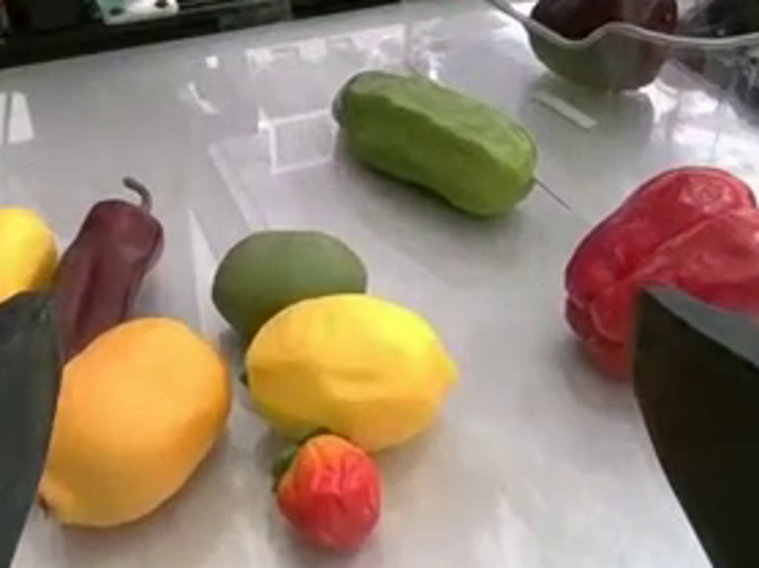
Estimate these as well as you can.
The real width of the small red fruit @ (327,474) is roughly 3.1 cm.
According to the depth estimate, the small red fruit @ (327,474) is 26.8 cm from the camera.
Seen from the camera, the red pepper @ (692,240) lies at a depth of 30.2 cm.
